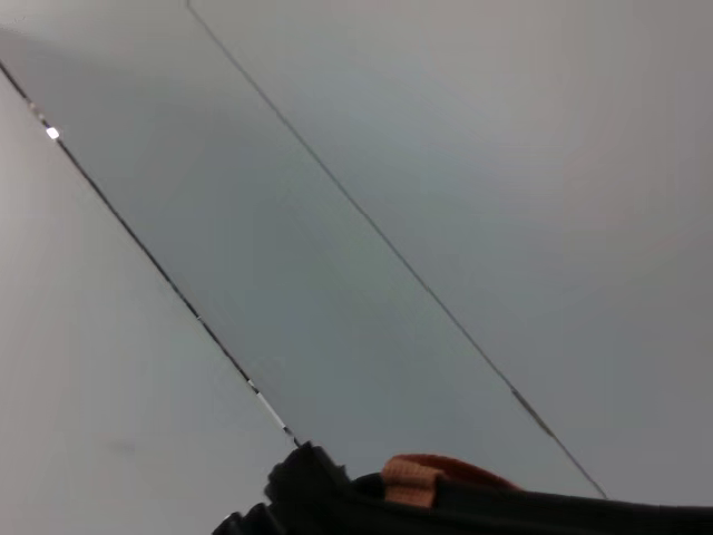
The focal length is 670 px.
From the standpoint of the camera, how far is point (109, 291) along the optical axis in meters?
0.904

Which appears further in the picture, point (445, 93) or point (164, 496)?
point (164, 496)

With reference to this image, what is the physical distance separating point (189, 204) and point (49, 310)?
0.786ft

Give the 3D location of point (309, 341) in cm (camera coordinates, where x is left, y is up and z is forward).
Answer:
(6.2, -8.3, 76.6)

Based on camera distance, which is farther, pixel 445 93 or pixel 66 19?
pixel 66 19

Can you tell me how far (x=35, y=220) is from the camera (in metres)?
0.913

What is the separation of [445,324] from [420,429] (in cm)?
15.4

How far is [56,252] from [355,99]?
0.549 m

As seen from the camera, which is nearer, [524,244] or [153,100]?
[524,244]

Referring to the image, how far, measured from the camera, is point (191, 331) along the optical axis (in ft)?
3.013

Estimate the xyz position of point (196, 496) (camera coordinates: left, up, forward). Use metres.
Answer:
(0.204, -0.278, 0.831)

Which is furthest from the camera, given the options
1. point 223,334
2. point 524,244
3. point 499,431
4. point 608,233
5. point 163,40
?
point 223,334

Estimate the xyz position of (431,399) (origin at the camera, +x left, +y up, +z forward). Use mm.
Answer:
(-66, -128, 661)

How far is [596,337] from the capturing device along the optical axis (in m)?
0.493

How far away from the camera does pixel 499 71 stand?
445 millimetres

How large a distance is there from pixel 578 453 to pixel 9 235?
747 mm

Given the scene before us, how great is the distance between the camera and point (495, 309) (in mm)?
548

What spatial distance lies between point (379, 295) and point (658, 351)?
10.24 inches

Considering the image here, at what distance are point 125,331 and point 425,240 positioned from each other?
1.628 feet

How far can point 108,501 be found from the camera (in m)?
0.793

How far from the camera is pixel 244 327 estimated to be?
85.4cm

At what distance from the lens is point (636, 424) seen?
19.87 inches

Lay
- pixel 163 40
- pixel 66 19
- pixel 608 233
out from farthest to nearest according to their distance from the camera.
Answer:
pixel 66 19
pixel 163 40
pixel 608 233
